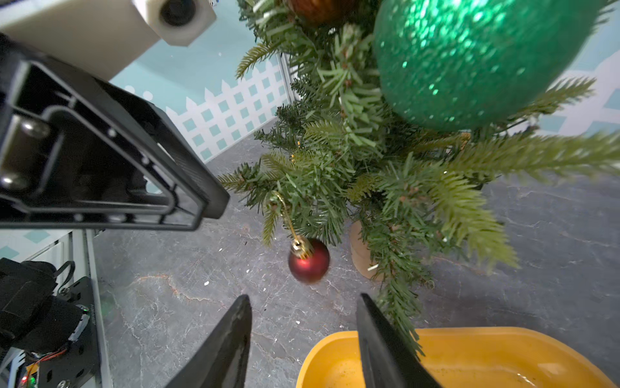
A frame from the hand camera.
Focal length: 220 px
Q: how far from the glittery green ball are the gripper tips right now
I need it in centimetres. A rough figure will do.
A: 10 cm
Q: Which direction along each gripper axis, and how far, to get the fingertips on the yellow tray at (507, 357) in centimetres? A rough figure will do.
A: Right 20 cm, then down 15 cm, then forward 6 cm
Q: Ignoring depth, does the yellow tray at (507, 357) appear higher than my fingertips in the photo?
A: No
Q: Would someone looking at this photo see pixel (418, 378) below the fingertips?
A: Yes
